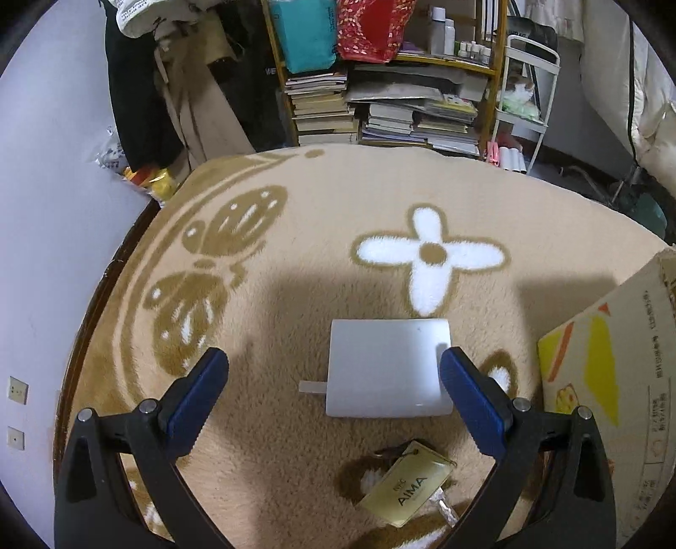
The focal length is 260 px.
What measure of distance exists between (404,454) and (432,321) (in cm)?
7.2

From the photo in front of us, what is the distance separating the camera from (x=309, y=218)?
0.21 meters

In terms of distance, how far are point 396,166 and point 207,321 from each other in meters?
0.23

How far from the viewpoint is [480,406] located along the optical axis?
0.227ft

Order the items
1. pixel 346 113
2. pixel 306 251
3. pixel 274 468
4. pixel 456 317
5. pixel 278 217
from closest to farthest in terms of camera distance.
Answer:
pixel 274 468, pixel 456 317, pixel 306 251, pixel 278 217, pixel 346 113

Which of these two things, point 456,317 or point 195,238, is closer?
point 456,317

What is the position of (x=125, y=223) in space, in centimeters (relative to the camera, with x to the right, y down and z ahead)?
(-83.3, -20.9, 77.9)

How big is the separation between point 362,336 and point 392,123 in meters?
0.85

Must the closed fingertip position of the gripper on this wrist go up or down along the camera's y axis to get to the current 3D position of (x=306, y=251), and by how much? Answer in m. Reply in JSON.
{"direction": "up", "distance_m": 0.052}

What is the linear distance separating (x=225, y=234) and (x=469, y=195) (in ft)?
0.76

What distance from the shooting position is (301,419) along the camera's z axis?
13.0 cm

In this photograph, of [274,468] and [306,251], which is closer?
[274,468]

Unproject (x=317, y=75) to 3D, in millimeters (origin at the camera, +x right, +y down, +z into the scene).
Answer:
(-50, -604, 616)

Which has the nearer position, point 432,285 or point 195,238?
point 432,285

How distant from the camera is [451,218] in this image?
197mm

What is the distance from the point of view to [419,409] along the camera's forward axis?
0.349ft

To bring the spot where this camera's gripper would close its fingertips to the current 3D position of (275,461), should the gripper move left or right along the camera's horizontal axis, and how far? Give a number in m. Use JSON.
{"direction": "left", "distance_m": 0.033}

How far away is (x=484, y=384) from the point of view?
7.5 centimetres

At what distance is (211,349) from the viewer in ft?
0.33

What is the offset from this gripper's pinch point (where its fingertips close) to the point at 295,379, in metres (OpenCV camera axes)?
(-0.022, 0.026, 0.013)

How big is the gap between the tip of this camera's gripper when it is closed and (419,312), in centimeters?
6.1

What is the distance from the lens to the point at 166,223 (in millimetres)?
267

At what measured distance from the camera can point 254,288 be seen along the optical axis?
0.18 metres

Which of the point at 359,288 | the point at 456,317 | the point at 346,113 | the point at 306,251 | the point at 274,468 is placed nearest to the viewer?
the point at 274,468

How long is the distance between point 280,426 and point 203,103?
880 mm

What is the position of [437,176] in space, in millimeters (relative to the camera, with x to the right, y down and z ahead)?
(102, -98, 232)

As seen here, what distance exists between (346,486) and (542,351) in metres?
0.14
